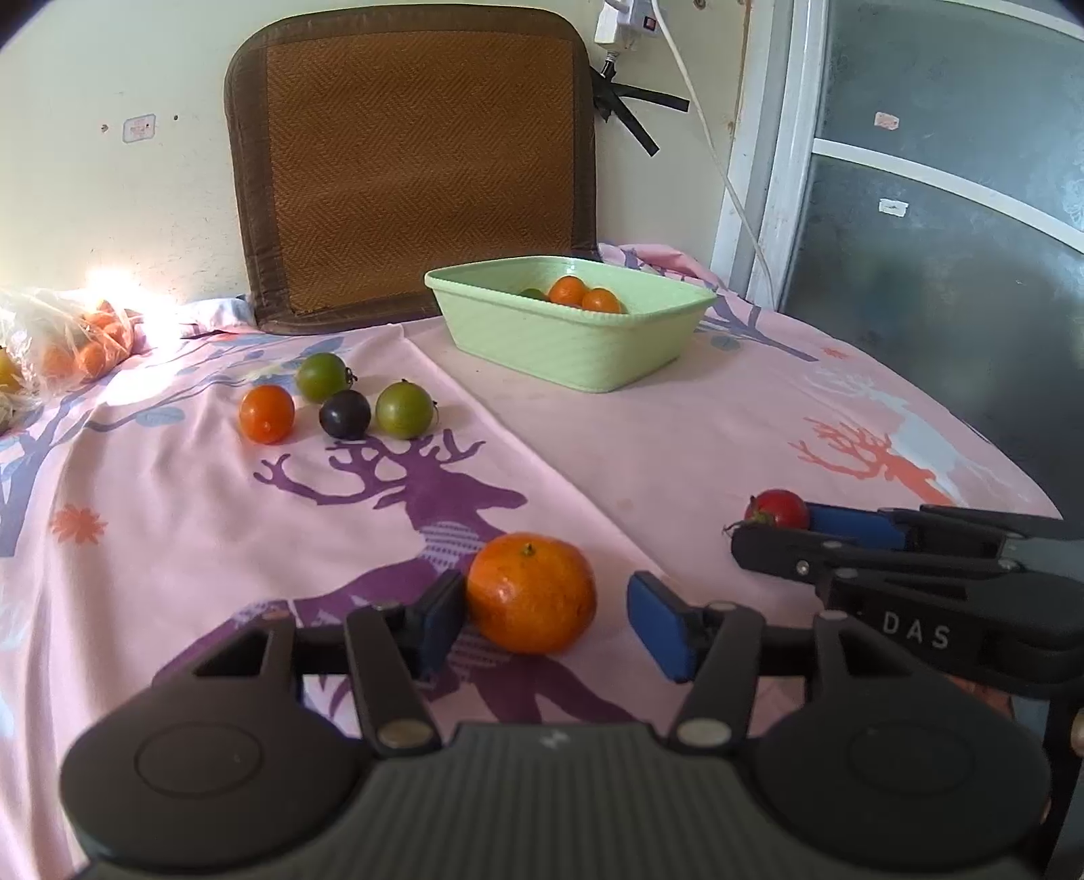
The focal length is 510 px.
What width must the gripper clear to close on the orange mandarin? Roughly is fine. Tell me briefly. Roughly 4 cm.
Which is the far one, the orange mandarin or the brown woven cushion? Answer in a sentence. It would be the brown woven cushion.
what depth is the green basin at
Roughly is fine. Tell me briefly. Roughly 27 cm.
